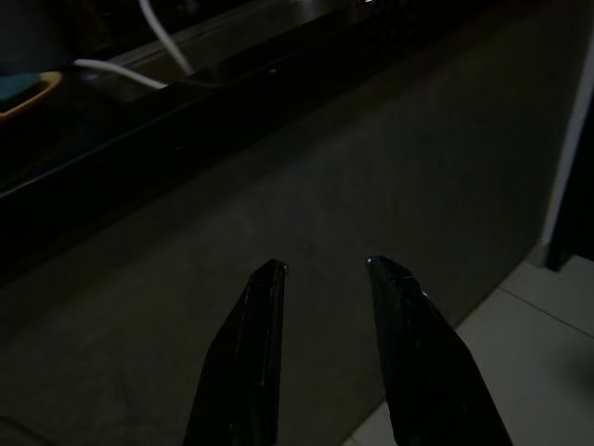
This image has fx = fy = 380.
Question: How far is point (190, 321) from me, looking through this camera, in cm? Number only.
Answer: 39.1

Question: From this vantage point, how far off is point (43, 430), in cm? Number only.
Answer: 34.2

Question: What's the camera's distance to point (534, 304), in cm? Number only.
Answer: 94.8

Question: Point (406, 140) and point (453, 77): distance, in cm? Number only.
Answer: 10.8

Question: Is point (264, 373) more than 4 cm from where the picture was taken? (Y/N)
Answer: Y

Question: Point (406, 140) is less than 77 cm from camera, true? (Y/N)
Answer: Y

